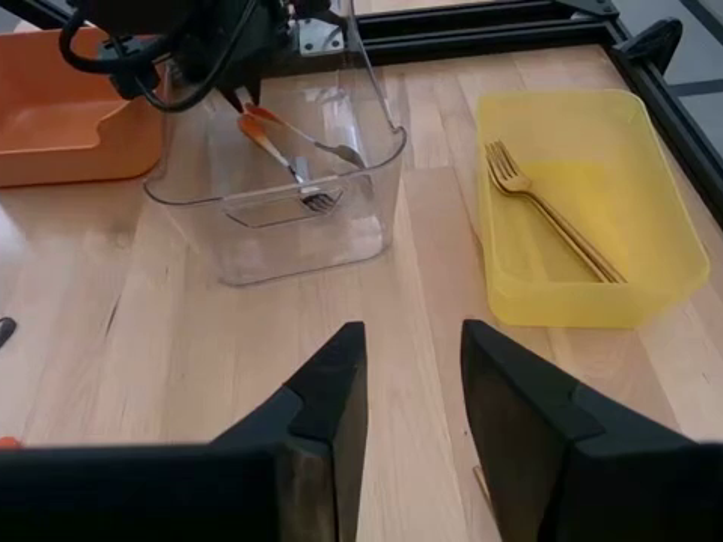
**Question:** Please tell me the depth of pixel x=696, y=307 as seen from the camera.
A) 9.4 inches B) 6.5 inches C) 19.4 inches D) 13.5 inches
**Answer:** D) 13.5 inches

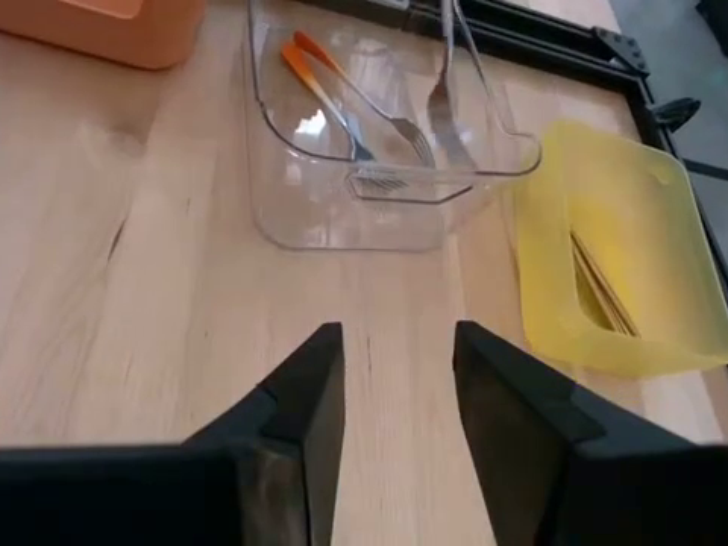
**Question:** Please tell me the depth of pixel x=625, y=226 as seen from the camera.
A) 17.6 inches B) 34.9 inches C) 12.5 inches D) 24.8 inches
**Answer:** A) 17.6 inches

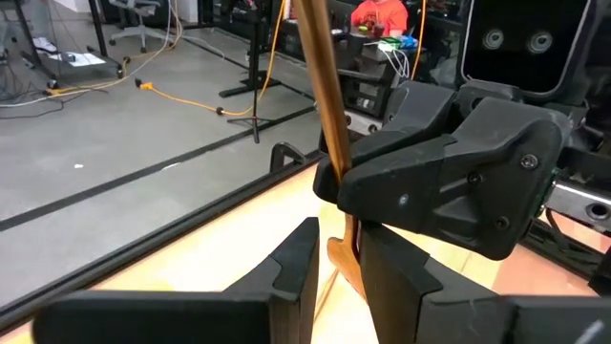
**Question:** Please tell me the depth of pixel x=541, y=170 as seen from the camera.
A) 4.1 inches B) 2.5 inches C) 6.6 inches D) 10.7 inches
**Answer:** A) 4.1 inches

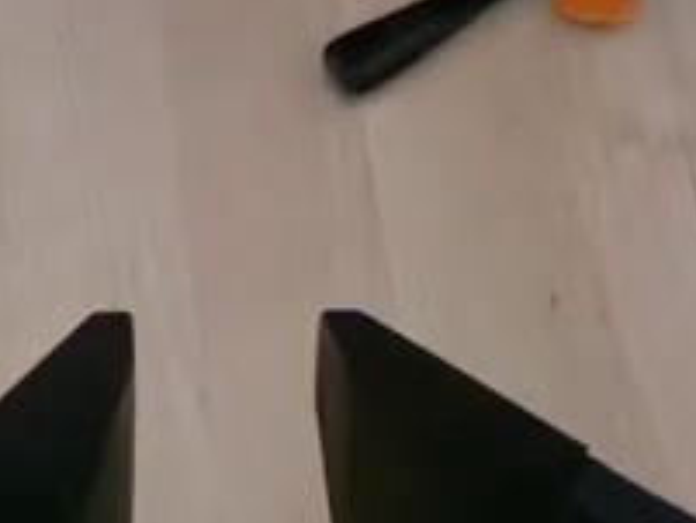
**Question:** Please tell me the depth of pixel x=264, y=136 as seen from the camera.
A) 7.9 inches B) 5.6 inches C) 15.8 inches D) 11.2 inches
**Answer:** D) 11.2 inches

